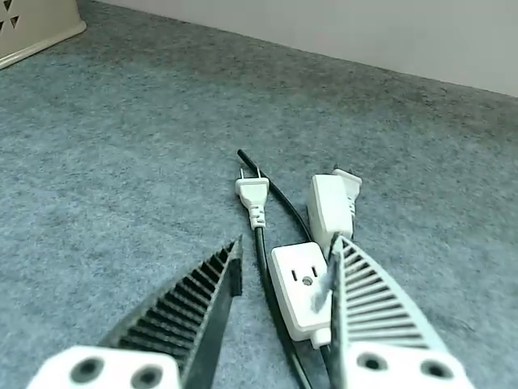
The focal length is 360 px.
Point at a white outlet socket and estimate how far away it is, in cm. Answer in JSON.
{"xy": [299, 288], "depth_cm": 18.3}
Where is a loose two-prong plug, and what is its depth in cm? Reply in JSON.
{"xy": [252, 194], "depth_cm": 23.9}
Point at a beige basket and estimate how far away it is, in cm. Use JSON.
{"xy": [32, 28], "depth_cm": 35.4}
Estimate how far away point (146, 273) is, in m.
0.205
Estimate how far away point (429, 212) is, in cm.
26.0
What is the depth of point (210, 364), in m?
0.096
